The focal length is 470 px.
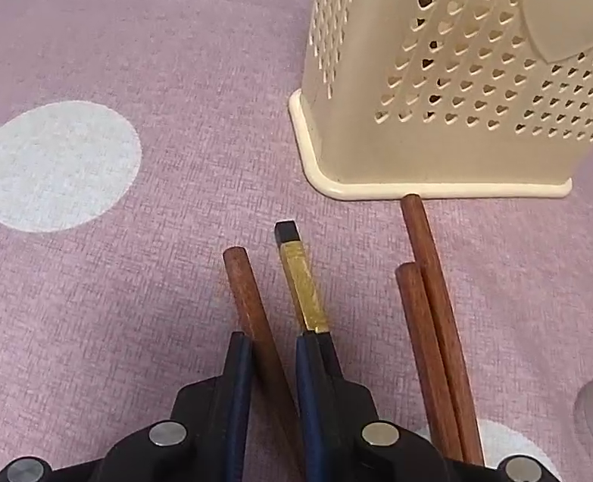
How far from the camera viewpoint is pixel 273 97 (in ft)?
0.65

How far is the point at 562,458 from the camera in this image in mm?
123

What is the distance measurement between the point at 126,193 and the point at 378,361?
3.99 inches

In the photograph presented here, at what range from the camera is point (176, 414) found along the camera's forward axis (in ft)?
0.29

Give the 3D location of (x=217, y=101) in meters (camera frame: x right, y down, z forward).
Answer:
(-0.033, -0.060, 0.190)

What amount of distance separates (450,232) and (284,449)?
99mm

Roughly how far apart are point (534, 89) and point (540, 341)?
0.09 m

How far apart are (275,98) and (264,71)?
2.1cm

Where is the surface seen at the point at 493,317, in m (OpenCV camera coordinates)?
(0.068, 0.027, 0.150)

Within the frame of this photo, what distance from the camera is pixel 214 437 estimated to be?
79mm

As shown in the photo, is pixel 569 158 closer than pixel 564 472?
No

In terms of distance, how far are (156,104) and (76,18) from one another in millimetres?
97

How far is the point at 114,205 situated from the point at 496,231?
0.473ft

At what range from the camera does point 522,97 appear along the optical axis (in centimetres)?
13.9

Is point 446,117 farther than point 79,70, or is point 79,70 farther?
point 79,70

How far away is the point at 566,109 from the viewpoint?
0.482 feet

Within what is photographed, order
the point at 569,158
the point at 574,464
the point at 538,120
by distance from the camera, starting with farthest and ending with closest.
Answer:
the point at 569,158, the point at 538,120, the point at 574,464

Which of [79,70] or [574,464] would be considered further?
[79,70]

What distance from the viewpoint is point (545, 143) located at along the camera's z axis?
0.533ft

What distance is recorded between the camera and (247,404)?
3.89 inches

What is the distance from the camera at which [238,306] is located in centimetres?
13.8

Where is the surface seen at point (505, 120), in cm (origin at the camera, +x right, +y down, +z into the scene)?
(7.4, -4.2, 14.8)

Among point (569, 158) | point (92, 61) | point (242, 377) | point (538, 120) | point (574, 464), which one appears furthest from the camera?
point (92, 61)
